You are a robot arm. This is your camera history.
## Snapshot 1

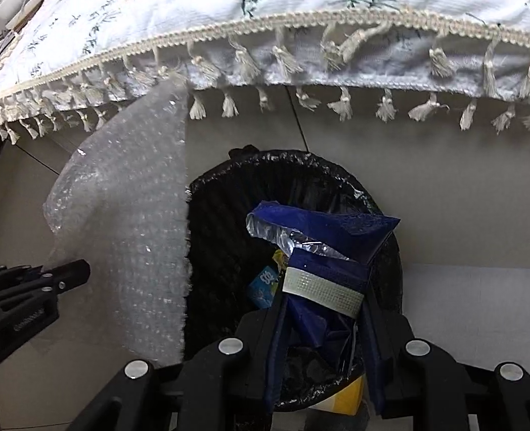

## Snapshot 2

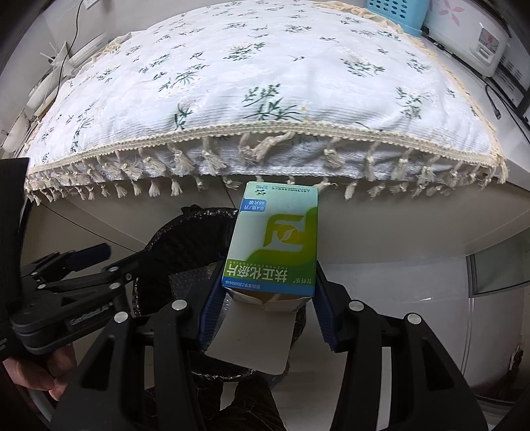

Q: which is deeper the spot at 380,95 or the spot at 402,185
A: spot at 402,185
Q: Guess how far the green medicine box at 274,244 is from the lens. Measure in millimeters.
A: 110
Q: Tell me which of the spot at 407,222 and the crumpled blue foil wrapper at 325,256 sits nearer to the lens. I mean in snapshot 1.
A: crumpled blue foil wrapper at 325,256
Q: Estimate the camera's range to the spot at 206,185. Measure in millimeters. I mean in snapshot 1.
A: 372
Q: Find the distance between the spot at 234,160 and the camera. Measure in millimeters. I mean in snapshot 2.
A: 160
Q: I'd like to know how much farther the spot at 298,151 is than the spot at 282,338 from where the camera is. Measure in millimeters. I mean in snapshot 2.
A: 38
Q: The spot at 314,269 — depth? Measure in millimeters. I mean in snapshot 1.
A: 108
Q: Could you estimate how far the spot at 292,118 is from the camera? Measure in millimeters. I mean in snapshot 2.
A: 117
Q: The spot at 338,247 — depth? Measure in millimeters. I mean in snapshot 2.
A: 527
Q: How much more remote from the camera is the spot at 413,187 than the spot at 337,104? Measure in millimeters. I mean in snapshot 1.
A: 150
